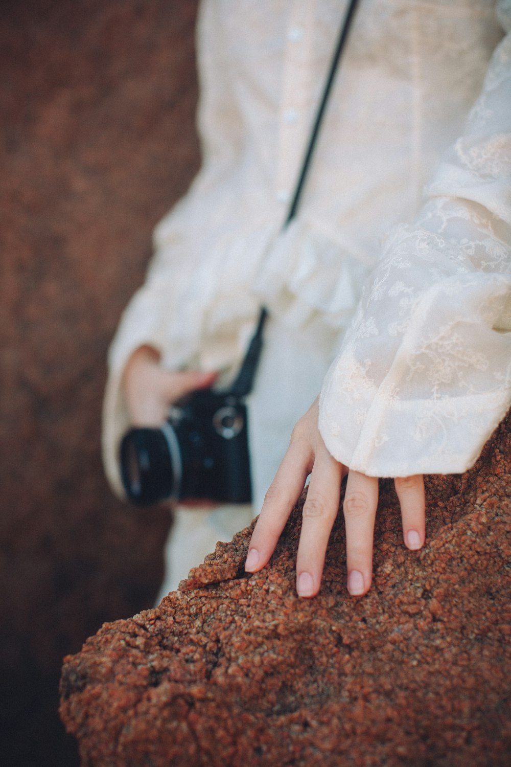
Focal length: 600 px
Question: Edge to edge, how wide is the camera lens?
A) 34 mm B) 60 mm C) 19 mm D) 11 mm
Answer: B

